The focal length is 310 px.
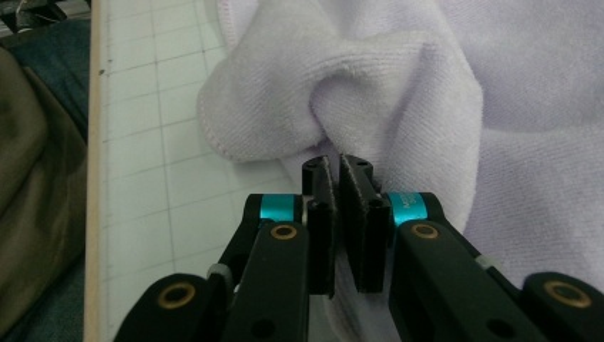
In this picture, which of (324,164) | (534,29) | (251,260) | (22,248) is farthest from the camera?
(22,248)

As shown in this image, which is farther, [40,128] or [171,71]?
[40,128]

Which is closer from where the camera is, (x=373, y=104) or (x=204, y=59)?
(x=373, y=104)

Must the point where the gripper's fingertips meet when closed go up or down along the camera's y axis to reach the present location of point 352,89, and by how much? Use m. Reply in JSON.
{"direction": "up", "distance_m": 0.036}

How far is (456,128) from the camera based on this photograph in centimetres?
10.6

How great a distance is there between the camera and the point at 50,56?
0.28 meters

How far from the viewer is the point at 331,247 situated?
81 millimetres

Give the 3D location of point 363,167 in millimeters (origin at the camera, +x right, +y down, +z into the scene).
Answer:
(19, -1, 93)

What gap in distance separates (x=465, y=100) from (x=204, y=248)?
0.346ft

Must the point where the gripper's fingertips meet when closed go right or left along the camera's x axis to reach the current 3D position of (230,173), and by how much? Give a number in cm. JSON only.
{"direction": "left", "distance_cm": 3.7}

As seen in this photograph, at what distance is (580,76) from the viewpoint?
0.434 ft

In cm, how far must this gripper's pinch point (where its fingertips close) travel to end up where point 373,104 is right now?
3.6

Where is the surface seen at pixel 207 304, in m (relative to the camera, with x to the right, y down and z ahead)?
(-0.016, 0.023, 0.053)

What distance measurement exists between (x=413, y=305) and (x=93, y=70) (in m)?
0.17

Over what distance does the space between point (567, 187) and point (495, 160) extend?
0.085 feet

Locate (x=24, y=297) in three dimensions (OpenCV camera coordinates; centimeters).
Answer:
(-16.9, 7.7, 18.8)

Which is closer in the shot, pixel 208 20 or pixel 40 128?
pixel 208 20

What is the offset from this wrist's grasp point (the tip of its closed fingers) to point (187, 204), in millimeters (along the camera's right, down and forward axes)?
(-52, 6, 4)

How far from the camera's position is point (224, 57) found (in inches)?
5.86

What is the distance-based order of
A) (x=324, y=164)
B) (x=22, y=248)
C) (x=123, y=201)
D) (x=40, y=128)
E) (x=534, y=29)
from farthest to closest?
(x=40, y=128) > (x=22, y=248) > (x=534, y=29) > (x=123, y=201) > (x=324, y=164)

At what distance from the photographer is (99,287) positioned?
0.10 meters

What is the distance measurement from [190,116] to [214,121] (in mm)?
14

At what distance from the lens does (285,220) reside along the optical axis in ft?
0.26

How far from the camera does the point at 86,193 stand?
23.1 centimetres

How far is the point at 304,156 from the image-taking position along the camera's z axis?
114 mm

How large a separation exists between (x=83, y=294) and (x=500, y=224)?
0.798 feet

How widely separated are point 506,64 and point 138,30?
0.18 meters
